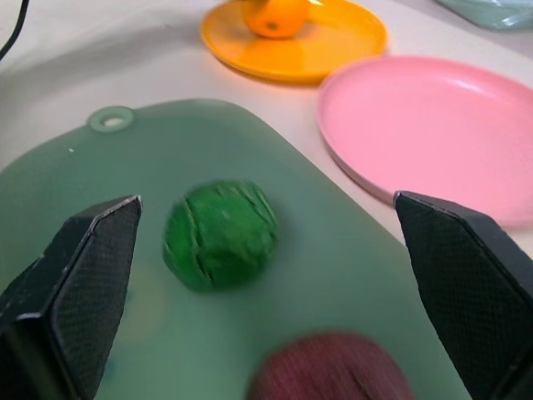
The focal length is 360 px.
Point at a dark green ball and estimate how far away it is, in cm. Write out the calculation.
Pixel: (222, 229)
Endpoints: (164, 236), (277, 236)
Span in the image = 277 - 164 = 113 px
True span ≈ 5.5 cm
Distance from the camera = focal length × true span / span in the image = 360 × 5.5 / 113 = 17.5 cm
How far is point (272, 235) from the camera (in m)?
0.178
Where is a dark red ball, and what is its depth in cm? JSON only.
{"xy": [324, 367], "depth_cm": 12.4}
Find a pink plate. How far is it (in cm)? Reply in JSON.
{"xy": [438, 128], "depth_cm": 29.5}
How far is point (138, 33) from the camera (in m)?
0.419
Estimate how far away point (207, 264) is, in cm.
16.8
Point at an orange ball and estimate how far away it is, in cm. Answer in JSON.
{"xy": [277, 14], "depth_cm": 37.3}
